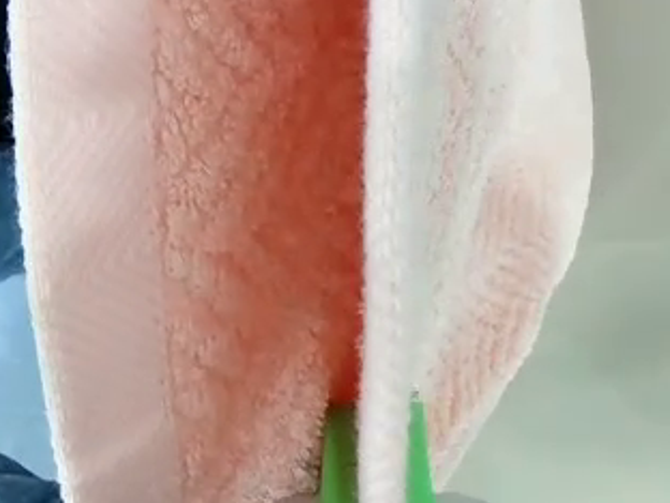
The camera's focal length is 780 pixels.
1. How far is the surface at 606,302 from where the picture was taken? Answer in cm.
52.9 centimeters
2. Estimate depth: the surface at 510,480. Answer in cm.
59.7 centimeters
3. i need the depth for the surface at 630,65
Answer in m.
0.476 meters
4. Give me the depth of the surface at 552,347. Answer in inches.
21.7 inches
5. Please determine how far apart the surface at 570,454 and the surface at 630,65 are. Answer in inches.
11.7 inches
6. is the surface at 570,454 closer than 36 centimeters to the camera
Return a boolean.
False
